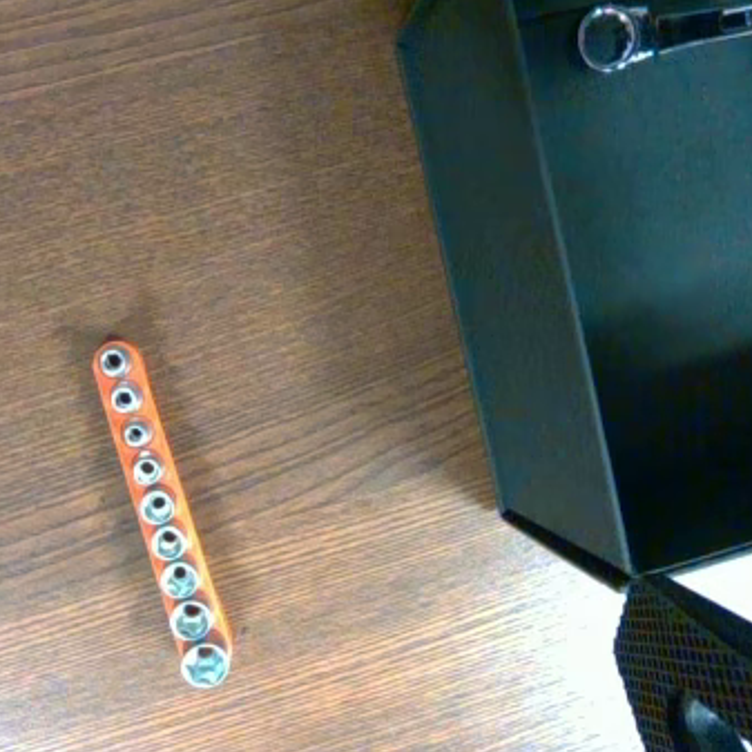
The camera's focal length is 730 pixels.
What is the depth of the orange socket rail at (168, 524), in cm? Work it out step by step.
True size ≈ 12.0 cm
Endpoints: (113, 342), (216, 684)
Size in the image = √((216 − 113)² + (684 − 342)²) = 357 px
Depth = focal length × true size / size in the image = 730 × 12.0 / 357 = 24.5 cm
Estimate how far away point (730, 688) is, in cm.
7.3
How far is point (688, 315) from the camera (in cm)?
27.4
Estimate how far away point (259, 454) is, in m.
0.26
